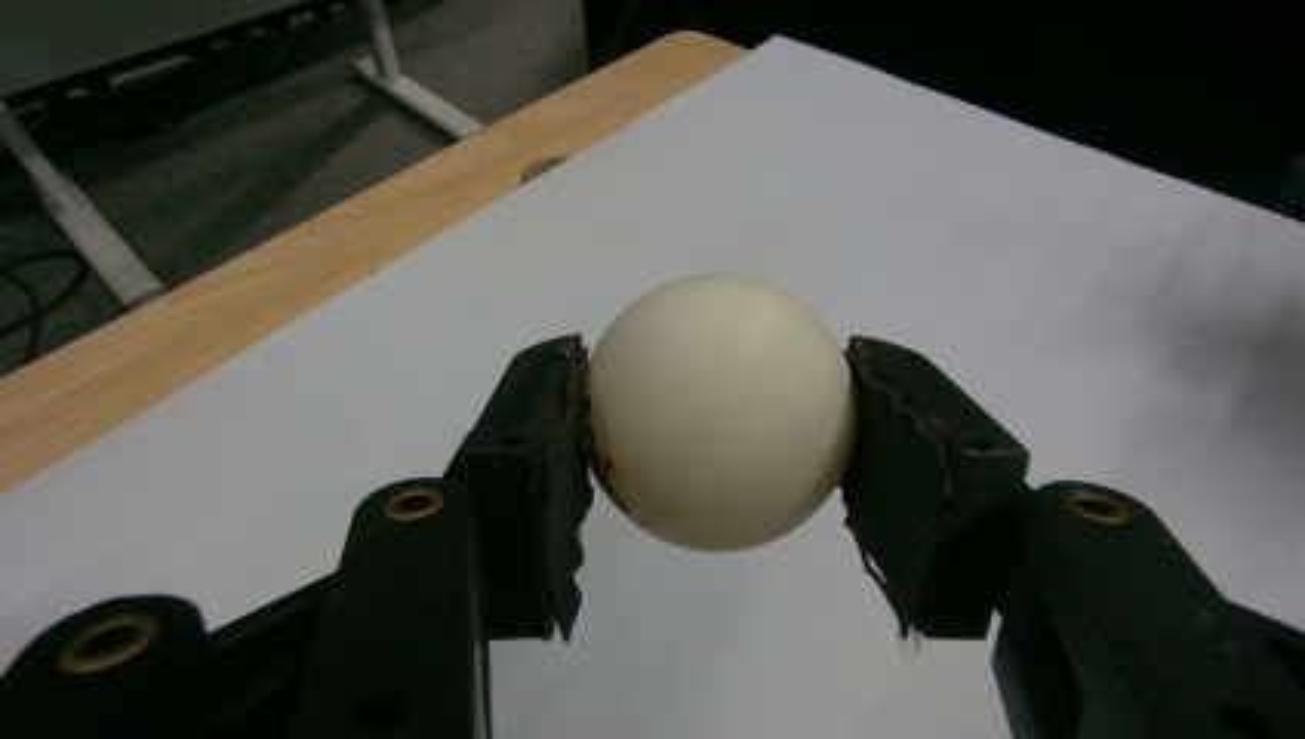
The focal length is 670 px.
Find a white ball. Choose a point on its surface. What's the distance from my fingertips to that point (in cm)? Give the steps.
Where the fingertips would meet: pixel (713, 408), depth ≈ 11.2 cm
White ball: pixel (721, 398), depth ≈ 8.9 cm
Forward = object depth − fingertip depth = 8.9 − 11.2 = -2.3 cm
Right of the fingertips ≈ -0.1 cm
Down from the fingertips ≈ -0.3 cm
Distance = √(forward² + right² + down²) = √((-2.3)² + (-0.1)² + (-0.3)²) = 2.3 cm
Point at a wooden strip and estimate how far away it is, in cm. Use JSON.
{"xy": [96, 380], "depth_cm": 34.0}
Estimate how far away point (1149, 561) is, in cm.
6.1
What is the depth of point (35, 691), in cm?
5.0
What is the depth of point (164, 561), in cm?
25.6
